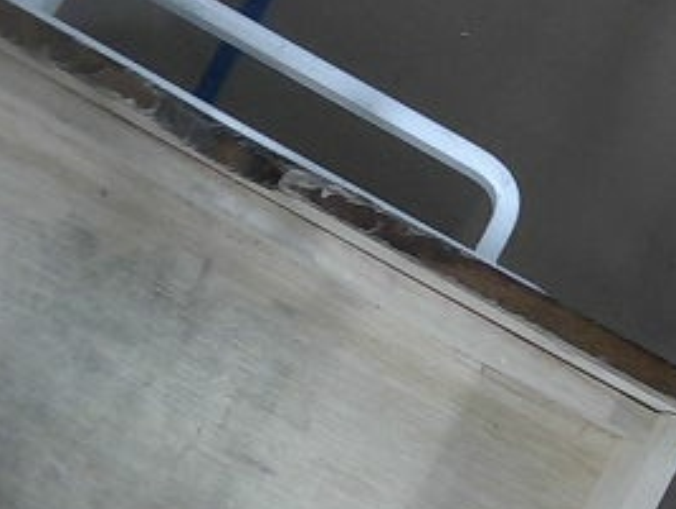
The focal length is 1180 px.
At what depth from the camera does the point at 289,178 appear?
0.333 metres

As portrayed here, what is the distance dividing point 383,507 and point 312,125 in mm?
182

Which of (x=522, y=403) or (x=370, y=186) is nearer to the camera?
(x=522, y=403)

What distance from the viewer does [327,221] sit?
33.2 centimetres

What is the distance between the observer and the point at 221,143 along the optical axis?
35.1 cm

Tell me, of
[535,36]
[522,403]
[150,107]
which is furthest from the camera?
[535,36]

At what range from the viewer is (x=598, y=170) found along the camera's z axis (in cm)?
48.8

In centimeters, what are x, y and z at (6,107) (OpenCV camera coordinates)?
(-11.0, -4.8, 40.3)

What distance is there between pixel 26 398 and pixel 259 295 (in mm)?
84

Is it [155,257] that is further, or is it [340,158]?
[340,158]

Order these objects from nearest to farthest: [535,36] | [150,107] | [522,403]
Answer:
[150,107], [522,403], [535,36]

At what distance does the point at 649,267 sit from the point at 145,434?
0.222 meters

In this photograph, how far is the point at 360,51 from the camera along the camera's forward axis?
0.499 metres

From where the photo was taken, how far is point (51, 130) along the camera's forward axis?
1.321ft

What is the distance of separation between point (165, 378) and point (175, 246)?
44 millimetres

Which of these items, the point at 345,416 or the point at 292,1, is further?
the point at 292,1

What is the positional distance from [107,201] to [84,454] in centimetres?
8.4

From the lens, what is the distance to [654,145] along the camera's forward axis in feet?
1.593

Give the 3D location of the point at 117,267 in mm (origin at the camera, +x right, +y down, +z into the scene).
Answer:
(-73, 4, 398)

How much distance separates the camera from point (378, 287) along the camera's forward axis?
357 millimetres

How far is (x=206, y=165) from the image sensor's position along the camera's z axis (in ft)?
1.152

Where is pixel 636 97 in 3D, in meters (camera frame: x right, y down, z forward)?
(0.124, -0.065, 0.487)

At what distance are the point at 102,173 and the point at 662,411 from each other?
0.198 metres
